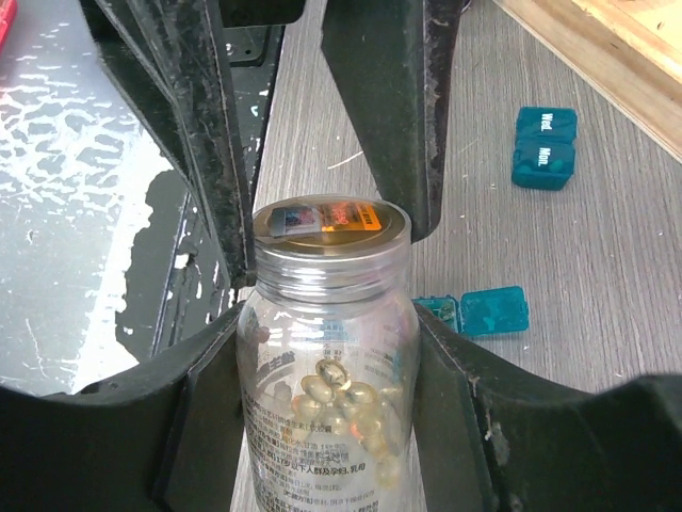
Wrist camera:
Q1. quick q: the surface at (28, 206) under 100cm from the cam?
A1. yes

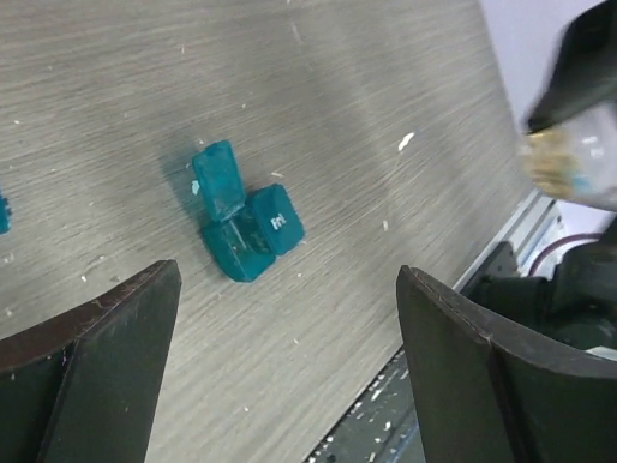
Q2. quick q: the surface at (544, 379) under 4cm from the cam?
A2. no

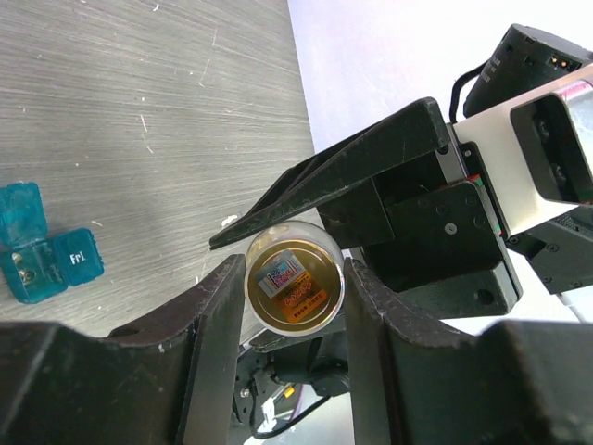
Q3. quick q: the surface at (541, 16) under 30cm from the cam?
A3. no

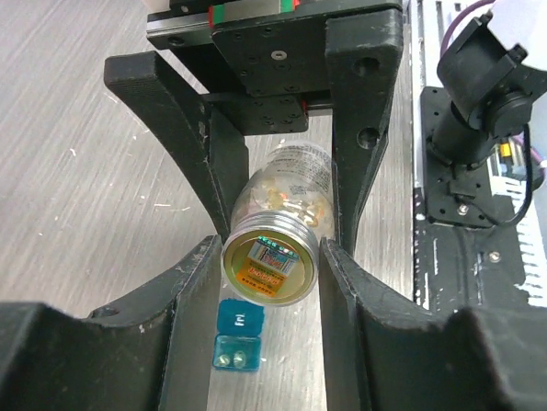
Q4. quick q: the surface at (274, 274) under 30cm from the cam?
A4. yes

